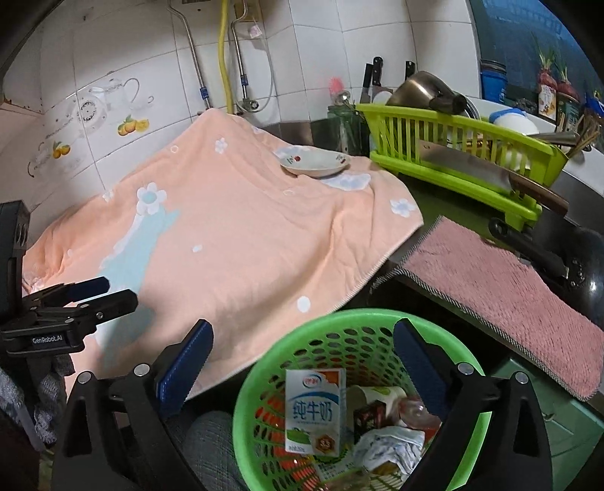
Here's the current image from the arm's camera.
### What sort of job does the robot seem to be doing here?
Tidying up a kitchen

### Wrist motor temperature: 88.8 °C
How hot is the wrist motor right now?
The wrist motor is at 88.8 °C.

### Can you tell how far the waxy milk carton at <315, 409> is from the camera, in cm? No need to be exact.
22 cm

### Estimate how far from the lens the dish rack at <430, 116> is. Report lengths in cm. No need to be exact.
30 cm

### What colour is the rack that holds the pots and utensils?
The rack is a bright lime green.

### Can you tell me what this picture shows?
It shows a tiled kitchen with a flowered peach cloth draped over the counter, a plate on top of it, a rack of cookware, and a green basket of discarded packaging below, with dark gripper parts in the foreground.

